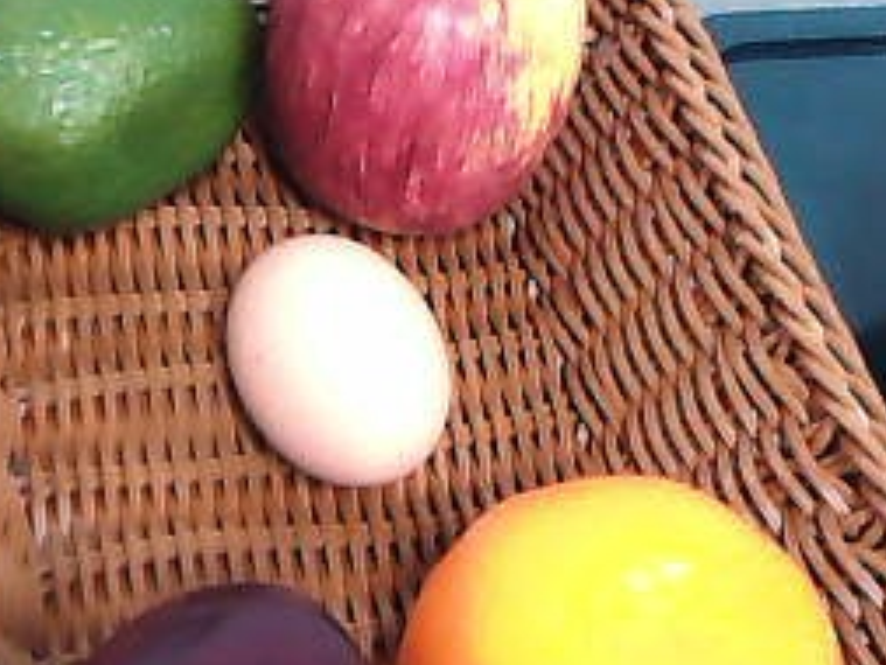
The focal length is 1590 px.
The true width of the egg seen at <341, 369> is 5.4cm.
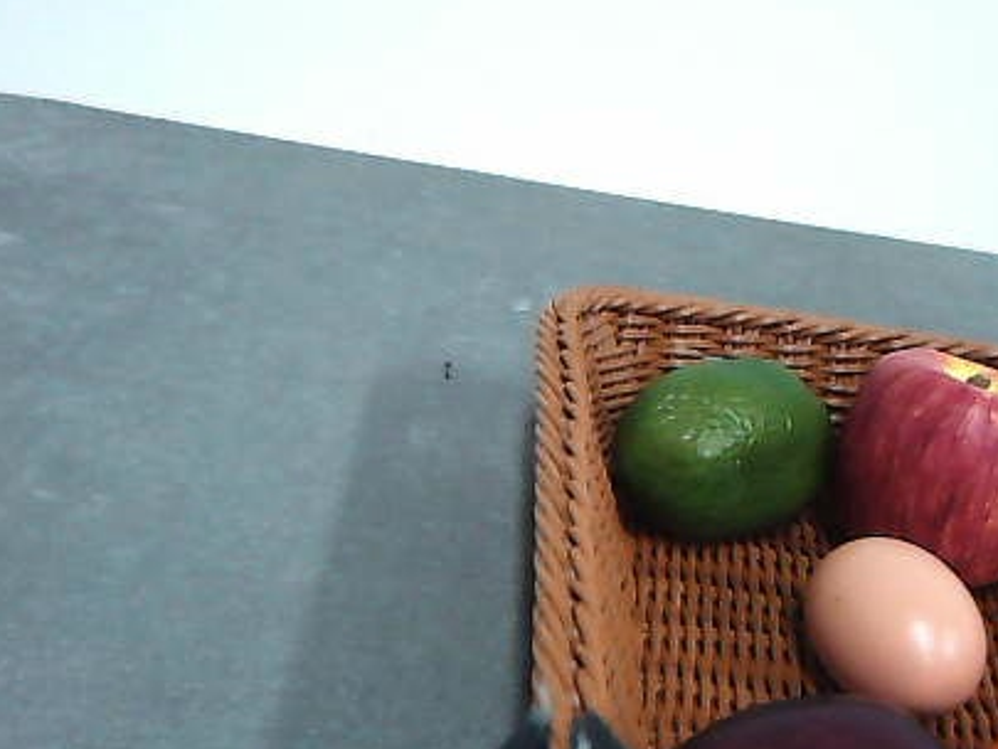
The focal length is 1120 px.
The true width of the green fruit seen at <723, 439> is 7.0cm.
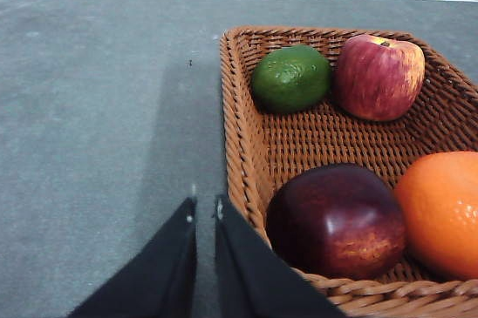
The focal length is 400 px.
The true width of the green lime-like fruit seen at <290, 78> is 7.2cm.
